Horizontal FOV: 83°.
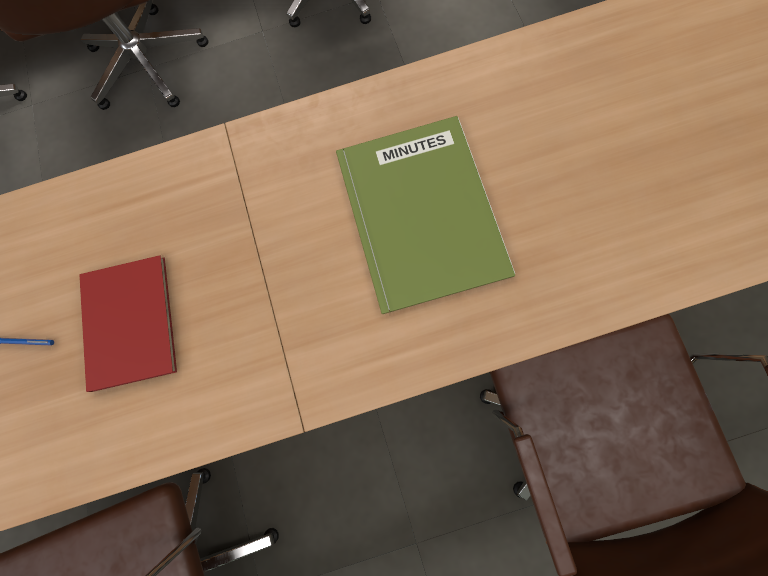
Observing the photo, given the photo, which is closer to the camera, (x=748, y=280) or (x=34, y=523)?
(x=748, y=280)

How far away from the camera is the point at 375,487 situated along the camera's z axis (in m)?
1.373

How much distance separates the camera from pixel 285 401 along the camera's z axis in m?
0.712

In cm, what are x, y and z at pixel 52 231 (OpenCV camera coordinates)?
(-62.2, -10.6, 81.0)

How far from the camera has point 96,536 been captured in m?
0.978

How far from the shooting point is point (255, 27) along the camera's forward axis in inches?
70.79

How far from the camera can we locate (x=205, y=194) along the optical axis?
806 millimetres

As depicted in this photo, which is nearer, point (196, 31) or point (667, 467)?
point (667, 467)

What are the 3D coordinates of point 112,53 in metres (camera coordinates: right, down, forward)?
(-1.143, -0.987, 1.816)

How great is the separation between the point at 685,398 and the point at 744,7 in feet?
2.666

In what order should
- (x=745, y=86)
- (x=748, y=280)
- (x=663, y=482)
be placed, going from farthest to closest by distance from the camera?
(x=663, y=482)
(x=745, y=86)
(x=748, y=280)

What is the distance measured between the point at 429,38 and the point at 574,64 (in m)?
1.097

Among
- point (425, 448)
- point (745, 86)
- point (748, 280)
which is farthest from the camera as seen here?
point (425, 448)

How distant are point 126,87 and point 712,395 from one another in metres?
2.435

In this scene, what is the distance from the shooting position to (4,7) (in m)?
1.226

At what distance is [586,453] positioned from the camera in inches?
39.19

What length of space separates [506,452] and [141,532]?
101.7 centimetres

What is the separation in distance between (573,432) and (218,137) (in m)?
1.002

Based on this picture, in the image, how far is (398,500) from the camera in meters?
1.360

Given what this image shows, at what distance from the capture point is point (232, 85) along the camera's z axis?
5.716 feet

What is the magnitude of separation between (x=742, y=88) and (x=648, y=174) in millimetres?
248

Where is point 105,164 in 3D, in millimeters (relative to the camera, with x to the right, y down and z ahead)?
(-539, -239, 834)

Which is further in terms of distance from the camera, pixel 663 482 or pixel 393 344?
pixel 663 482
